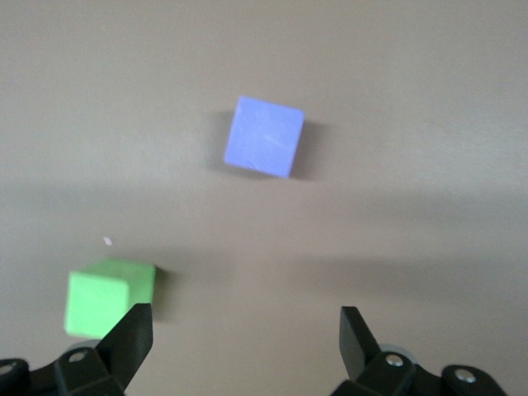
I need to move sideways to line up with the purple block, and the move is 1.0 cm right.
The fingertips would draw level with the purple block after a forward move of 12.8 cm.
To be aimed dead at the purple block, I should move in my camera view up.
